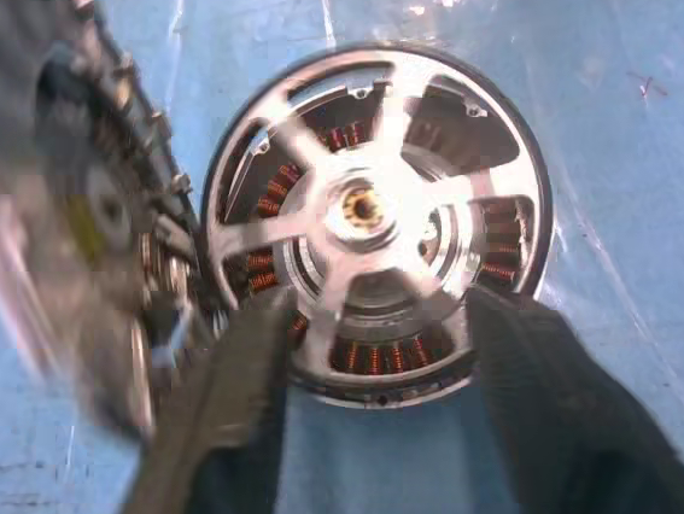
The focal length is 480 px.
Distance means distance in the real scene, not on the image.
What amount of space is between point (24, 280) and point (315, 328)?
7.4 centimetres

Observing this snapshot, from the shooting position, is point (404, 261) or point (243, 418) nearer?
point (243, 418)

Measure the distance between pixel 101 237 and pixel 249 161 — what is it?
53 millimetres

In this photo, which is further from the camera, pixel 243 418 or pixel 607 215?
pixel 607 215

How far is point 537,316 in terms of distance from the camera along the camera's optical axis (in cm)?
8.2

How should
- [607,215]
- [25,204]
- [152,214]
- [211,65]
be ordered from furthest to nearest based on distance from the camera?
[211,65] → [607,215] → [152,214] → [25,204]

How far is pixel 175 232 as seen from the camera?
106 millimetres

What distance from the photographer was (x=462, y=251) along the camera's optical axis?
0.127m

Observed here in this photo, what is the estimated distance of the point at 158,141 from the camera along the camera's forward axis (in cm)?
10.7

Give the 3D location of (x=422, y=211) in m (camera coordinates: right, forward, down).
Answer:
(0.021, 0.126, -0.012)

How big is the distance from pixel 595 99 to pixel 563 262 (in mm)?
61

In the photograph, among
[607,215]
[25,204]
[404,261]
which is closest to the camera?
[25,204]

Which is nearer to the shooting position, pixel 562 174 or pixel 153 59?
pixel 562 174

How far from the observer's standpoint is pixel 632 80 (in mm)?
165

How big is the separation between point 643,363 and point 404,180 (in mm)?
89

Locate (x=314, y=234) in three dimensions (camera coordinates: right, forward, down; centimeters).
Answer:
(-0.7, 12.3, -0.6)

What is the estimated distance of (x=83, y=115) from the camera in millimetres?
85

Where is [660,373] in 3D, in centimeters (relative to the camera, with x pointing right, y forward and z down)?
(9.2, 13.9, 3.4)

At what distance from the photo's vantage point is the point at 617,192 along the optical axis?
0.156 metres

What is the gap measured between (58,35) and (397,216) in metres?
0.082

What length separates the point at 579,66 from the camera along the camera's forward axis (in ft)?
0.562

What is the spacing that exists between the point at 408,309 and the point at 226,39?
16.1cm

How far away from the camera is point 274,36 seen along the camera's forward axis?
0.682 feet
